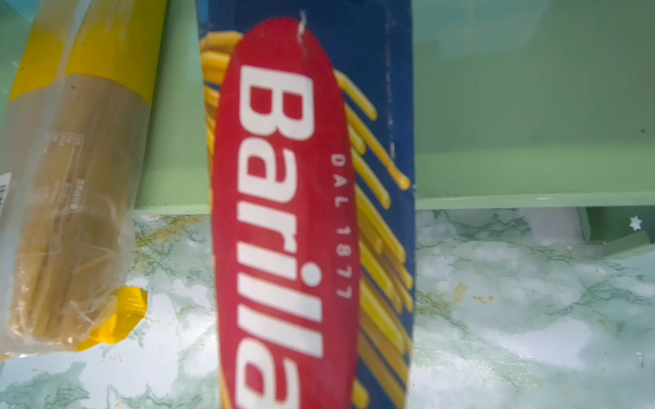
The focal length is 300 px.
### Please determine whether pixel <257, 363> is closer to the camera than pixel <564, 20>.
yes

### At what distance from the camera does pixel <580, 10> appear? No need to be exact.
The camera is 15 centimetres from pixel <580, 10>.

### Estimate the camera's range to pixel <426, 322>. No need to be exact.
It's about 23 centimetres away.

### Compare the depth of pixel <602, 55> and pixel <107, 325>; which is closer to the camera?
The nearer one is pixel <107, 325>.

